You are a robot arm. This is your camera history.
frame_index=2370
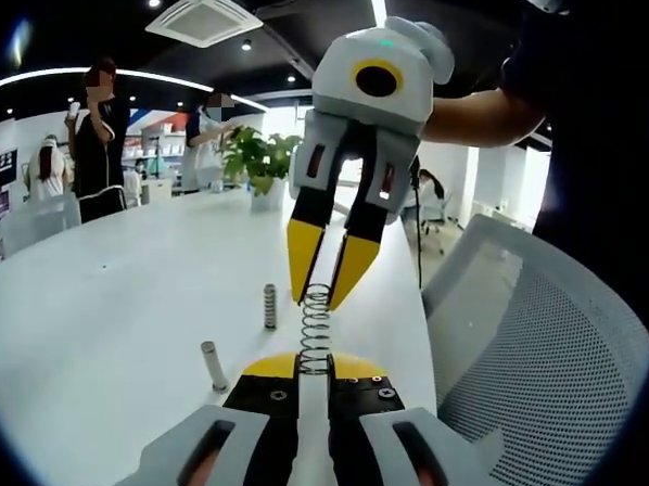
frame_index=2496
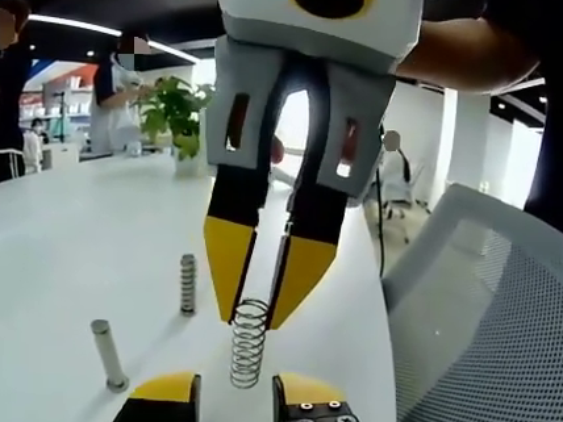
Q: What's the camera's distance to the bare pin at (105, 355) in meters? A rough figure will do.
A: 0.13 metres
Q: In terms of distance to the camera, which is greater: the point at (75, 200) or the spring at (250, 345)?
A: The point at (75, 200)
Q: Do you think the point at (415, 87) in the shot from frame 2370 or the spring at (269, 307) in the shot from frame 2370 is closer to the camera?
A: The point at (415, 87) in the shot from frame 2370
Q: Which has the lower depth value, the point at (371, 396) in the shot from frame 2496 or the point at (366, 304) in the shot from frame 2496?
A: The point at (371, 396) in the shot from frame 2496
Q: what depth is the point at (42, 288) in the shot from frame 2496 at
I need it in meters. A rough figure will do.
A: 0.21 metres
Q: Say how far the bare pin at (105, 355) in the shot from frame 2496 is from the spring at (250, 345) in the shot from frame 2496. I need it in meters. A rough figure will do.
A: 0.09 metres
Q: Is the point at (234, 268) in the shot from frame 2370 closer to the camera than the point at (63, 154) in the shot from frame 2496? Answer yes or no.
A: Yes
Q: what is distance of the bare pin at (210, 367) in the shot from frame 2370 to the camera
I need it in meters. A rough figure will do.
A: 0.15 metres
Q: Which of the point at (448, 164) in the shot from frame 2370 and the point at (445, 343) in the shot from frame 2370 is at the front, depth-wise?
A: The point at (445, 343) in the shot from frame 2370
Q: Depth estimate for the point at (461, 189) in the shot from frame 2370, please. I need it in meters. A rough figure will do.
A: 4.40 metres
